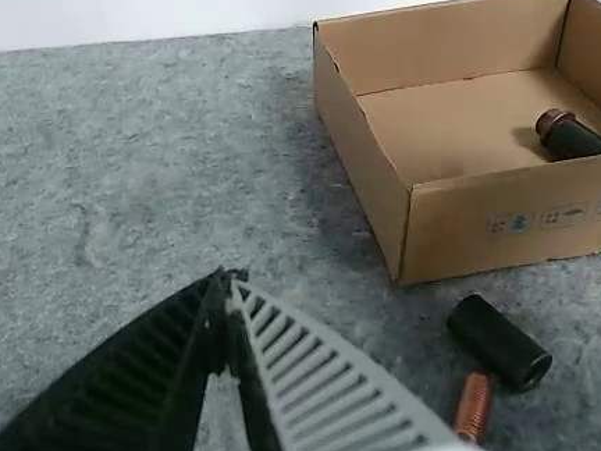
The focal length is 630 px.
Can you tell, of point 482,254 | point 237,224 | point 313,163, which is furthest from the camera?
point 313,163

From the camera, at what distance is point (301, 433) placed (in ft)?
0.29

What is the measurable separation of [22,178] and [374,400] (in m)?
0.28

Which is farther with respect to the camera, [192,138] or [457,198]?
[192,138]

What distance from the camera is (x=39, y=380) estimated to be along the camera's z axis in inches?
9.16

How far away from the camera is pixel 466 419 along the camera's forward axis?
212 mm

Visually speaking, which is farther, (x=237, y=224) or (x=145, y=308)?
(x=237, y=224)

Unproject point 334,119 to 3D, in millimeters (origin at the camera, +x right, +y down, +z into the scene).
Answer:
(17, -54, 319)

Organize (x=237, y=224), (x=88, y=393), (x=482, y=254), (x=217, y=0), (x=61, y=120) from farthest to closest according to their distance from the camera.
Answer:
(x=217, y=0)
(x=61, y=120)
(x=237, y=224)
(x=482, y=254)
(x=88, y=393)

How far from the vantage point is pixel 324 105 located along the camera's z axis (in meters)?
0.34

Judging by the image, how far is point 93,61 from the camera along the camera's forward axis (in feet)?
1.36

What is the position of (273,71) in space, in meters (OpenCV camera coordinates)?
(-0.017, -0.098, 0.394)

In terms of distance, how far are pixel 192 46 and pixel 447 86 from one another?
0.570 ft

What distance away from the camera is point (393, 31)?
34.0cm

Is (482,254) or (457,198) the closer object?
(457,198)

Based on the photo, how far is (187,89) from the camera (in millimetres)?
381

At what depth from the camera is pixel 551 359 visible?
0.734ft

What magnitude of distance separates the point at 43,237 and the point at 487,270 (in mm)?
199

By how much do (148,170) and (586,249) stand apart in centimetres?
20.8

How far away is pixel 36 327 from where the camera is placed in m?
0.25

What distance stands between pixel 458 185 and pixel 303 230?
8.3 centimetres

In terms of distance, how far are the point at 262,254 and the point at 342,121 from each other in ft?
0.26

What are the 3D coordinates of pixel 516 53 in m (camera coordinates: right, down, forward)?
(0.125, -0.100, 0.368)
